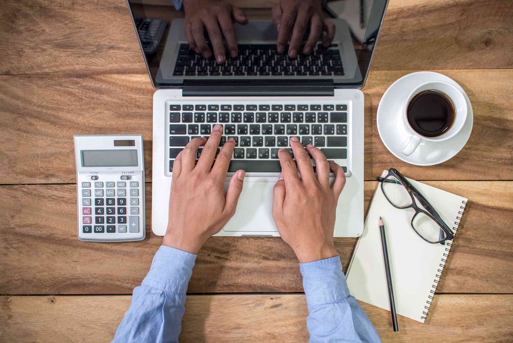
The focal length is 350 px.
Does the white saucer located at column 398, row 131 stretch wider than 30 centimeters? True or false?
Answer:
false
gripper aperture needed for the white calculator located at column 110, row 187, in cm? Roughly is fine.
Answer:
10 centimeters
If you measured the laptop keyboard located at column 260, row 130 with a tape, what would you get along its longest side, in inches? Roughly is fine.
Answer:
11 inches
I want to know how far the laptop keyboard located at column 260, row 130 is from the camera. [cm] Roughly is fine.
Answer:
52 centimeters
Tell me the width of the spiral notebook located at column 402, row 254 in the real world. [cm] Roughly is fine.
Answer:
13 centimeters
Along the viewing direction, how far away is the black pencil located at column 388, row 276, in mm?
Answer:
527 millimeters
